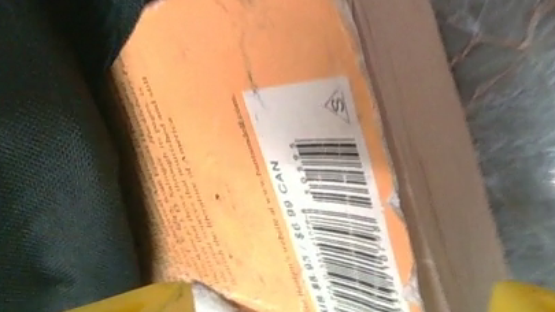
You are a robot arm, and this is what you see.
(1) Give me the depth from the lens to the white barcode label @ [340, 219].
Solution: approximately 4.0 inches
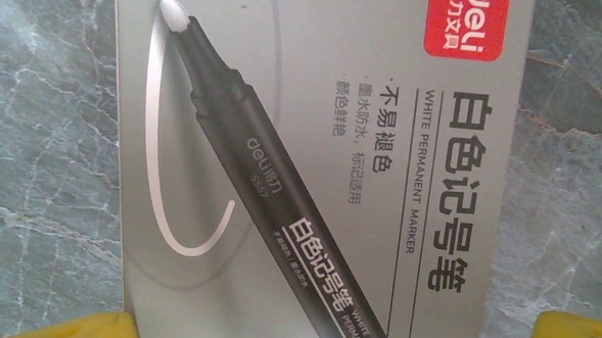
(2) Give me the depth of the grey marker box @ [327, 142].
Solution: approximately 3.6 inches
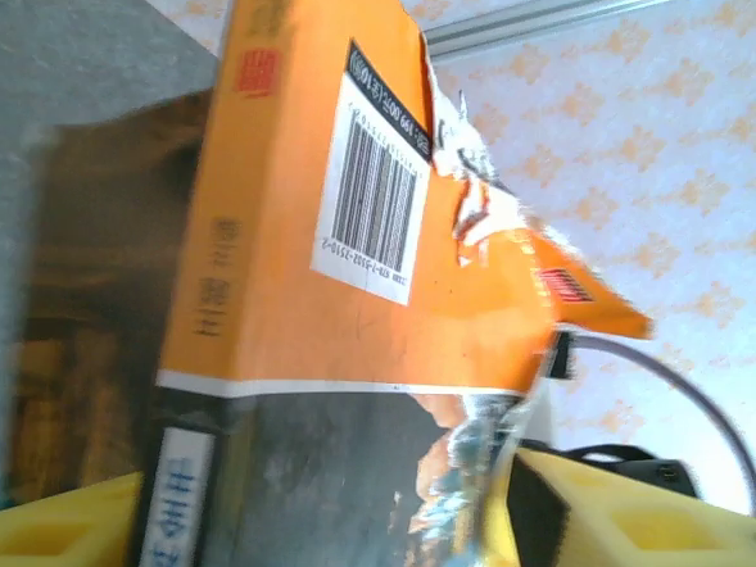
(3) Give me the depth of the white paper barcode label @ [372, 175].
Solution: approximately 3.1 inches
